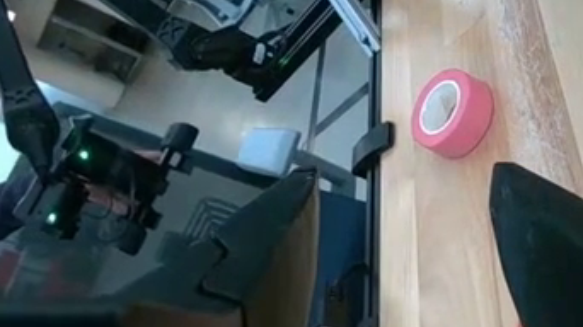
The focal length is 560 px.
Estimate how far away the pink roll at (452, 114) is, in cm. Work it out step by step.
True size ≈ 5.7 cm
Opposite edges: (434, 150), (471, 77)
Apparent size = sqrt((471 - 434)^2 + (150 - 77)^2) = 82 px
Depth = focal length * true size / apparent size = 560 * 5.7 / 82 = 38.9 cm
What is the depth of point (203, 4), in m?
3.606
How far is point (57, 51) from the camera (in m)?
4.122
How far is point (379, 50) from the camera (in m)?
0.584
